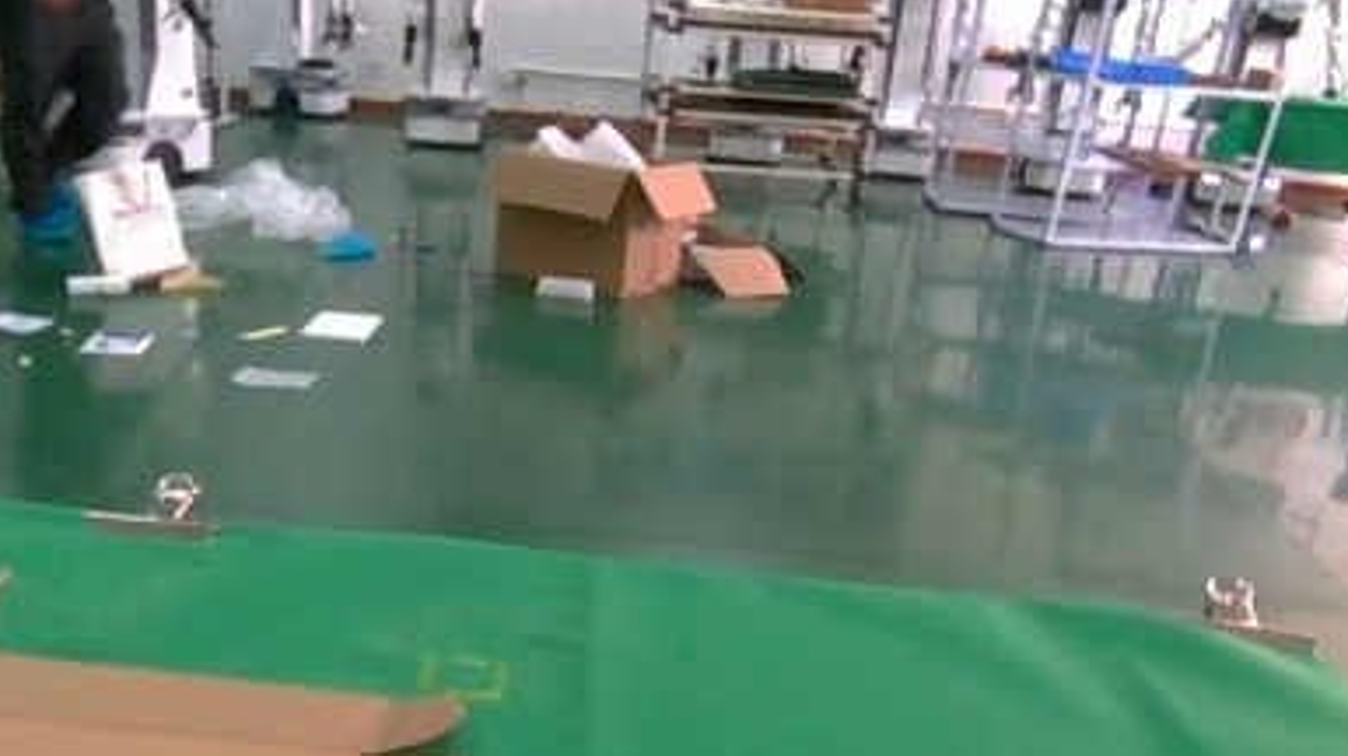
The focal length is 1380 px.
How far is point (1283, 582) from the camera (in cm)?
247.7
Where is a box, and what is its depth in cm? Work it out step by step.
Pixel: (603, 225)
Edges: (499, 214), (680, 234)
Size in the image = sqrt((680 - 499)^2 + (234 - 214)^2) = 182 px
Actual size: about 53.5 cm
Distance from the camera = focal length * actual size / size in the image = 1380 * 53.5 / 182 = 405.7 cm
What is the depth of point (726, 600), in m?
0.74
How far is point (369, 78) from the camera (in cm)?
571.8
